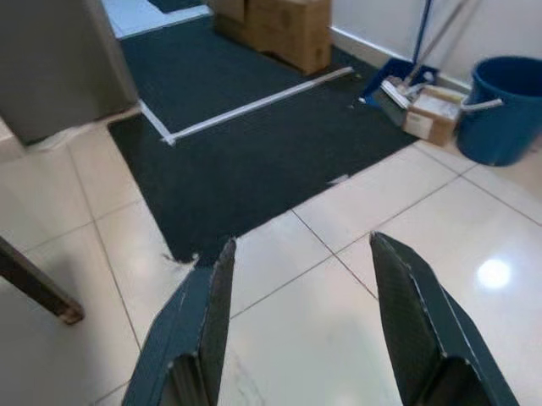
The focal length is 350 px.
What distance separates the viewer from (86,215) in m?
1.080

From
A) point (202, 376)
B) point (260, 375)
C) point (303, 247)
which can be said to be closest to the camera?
point (202, 376)

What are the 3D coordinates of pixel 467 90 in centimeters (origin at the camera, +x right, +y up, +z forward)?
(73.0, 42.3, 131.4)

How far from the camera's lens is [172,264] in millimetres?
943

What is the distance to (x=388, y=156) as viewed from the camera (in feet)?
3.882

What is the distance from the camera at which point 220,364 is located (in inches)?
3.48

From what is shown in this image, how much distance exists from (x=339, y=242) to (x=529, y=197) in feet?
1.940

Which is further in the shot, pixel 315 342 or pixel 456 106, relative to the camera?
pixel 456 106

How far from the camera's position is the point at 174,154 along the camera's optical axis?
4.111ft

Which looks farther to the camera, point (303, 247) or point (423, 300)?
point (303, 247)

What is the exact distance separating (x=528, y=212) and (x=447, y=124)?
0.364 meters

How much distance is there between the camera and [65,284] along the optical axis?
92.4 cm

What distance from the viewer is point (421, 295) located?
7.7 centimetres

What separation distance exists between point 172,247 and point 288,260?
1.084ft

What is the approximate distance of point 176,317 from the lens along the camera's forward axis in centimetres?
7.5

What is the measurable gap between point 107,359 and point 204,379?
0.879 m

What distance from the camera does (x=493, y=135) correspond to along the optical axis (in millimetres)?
1068

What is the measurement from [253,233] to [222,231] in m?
0.093

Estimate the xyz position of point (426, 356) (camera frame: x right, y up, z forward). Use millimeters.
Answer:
(31, -32, 72)

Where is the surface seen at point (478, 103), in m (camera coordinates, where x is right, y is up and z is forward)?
(0.627, 0.303, 1.062)

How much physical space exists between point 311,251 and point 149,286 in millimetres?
437

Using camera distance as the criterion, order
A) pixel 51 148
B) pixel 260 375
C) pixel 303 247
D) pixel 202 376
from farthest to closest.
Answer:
pixel 51 148, pixel 303 247, pixel 260 375, pixel 202 376
